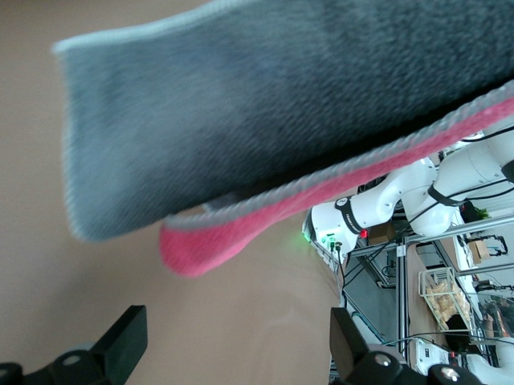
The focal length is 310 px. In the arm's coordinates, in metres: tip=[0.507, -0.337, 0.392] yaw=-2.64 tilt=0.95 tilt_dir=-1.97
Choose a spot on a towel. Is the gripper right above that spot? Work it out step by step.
Towel: at (241, 120)
Where the gripper would land: (30, 333)
Error right in the picture ≈ -0.045 m, ignoring height (the point only appears right of the landing spot because of the viewpoint)
Error up in the picture ≈ 0.076 m
Picture right, in the arm's axes = (cos(yaw), sin(yaw)) = (cos(-2.64), sin(-2.64)) = (-0.877, -0.481)
Picture up, in the arm's axes = (-sin(yaw), cos(yaw)) = (0.481, -0.877)
Move = error right * picture right + error up * picture up = -0.045 * (-0.877, -0.481) + 0.076 * (0.481, -0.877) = (0.076, -0.045) m
New position = tip + move = (0.507, -0.337) + (0.076, -0.045) = (0.583, -0.382) m
Length of the move = sqrt(0.076^2 + (-0.045)^2) = 0.088 m
Lined up (within 0.02 m)? 0.088 >= 0.02, so no
